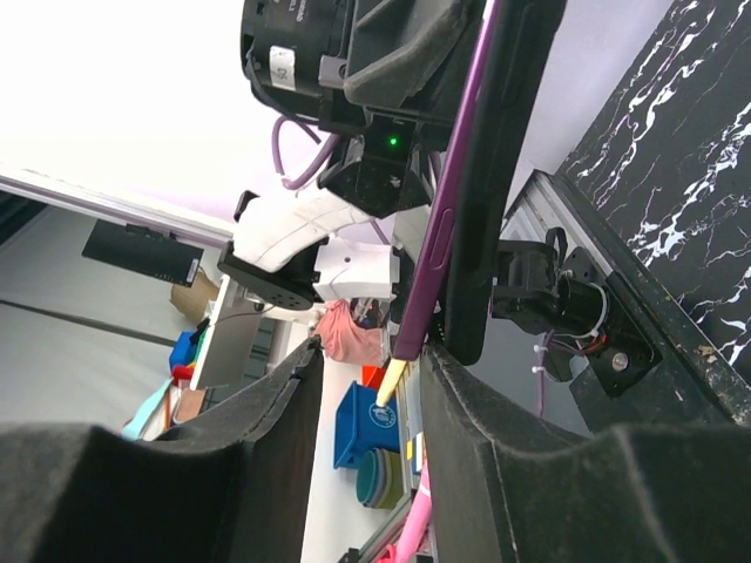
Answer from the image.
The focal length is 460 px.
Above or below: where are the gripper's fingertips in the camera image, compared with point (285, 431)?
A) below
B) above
B) above
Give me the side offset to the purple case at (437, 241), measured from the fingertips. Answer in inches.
right: 0.7 inches
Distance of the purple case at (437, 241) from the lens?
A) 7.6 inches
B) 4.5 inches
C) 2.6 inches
B) 4.5 inches
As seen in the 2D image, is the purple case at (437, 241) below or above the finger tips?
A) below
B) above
B) above
